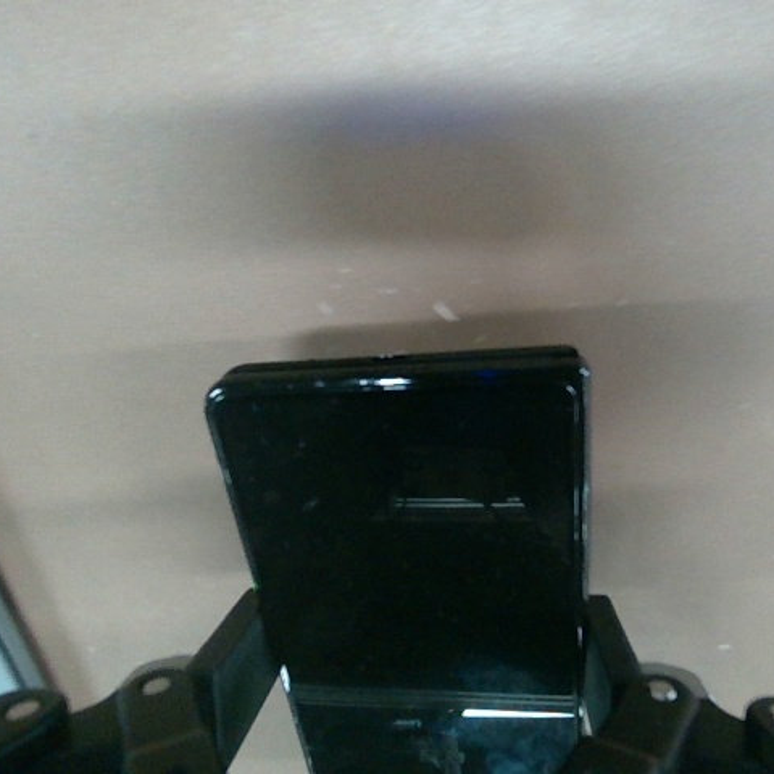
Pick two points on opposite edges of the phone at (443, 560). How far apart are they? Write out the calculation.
True size ~ 7.0 cm
Edges: (249, 560), (586, 560)
Size in the image = 586 - 249 = 337 px
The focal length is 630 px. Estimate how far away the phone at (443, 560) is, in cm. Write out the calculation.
Distance from the camera = focal length * true size / size in the image = 630 * 7.0 / 337 = 13.1 cm
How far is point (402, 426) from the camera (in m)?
0.115
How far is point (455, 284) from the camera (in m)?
0.146
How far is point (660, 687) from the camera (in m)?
0.108
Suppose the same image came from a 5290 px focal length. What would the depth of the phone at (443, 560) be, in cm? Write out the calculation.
Distance from the camera = focal length * true size / size in the image = 5290 * 7.0 / 337 = 109.9 cm
